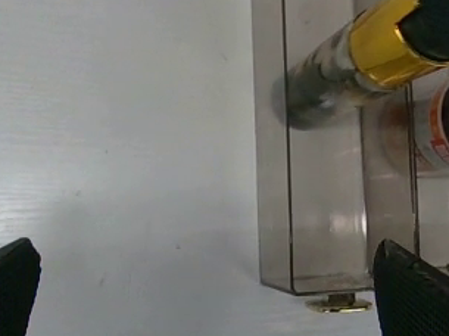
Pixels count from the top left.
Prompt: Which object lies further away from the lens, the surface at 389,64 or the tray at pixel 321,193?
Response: tray at pixel 321,193

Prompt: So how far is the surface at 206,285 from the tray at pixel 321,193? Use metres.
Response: 0.099

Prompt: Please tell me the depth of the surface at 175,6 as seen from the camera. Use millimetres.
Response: 378

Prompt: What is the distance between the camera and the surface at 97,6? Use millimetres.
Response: 363

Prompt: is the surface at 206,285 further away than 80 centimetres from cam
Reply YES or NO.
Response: NO

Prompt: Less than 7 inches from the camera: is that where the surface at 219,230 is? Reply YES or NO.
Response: NO

